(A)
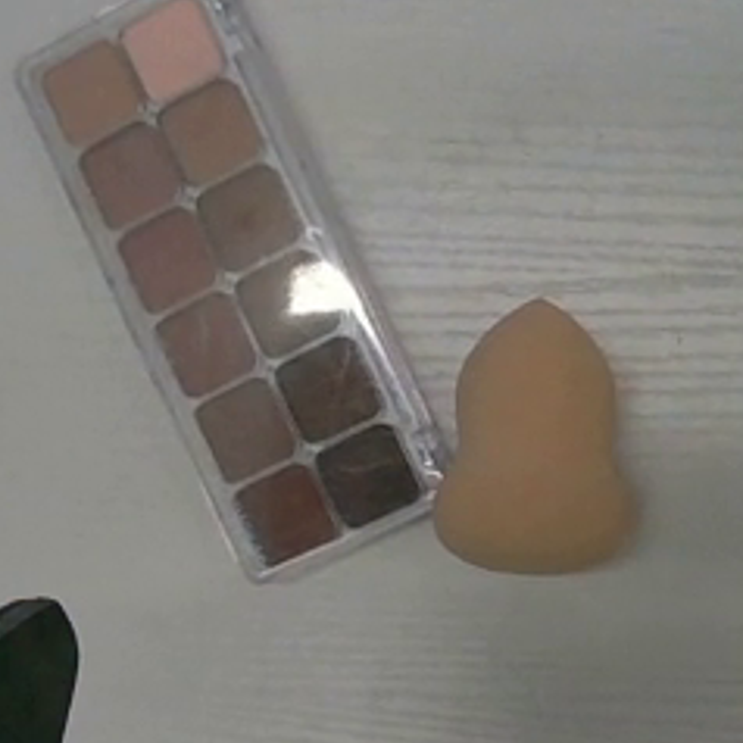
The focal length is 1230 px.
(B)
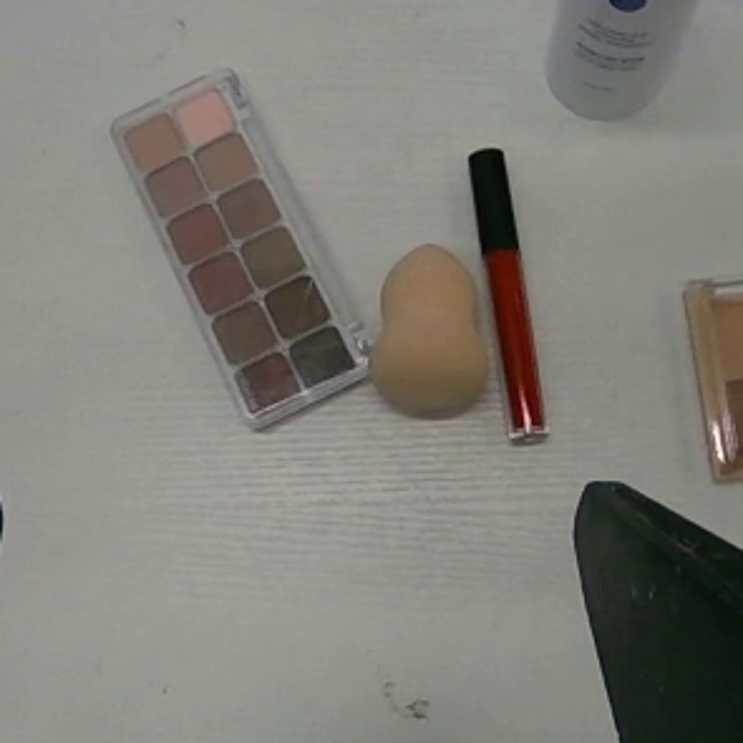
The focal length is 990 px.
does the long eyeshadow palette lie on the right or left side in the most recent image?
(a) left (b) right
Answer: (a) left
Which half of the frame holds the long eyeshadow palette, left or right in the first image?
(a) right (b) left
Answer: (b) left
